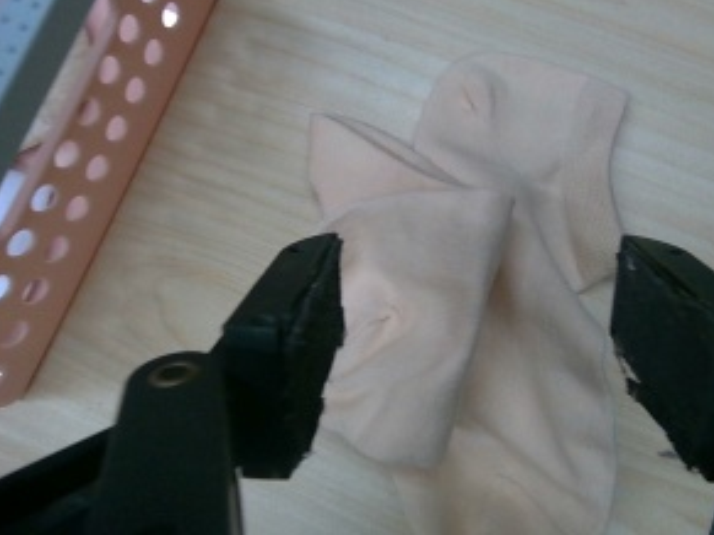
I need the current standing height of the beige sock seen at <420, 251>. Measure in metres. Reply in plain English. As it sits, the beige sock seen at <420, 251> is 0.026m tall.
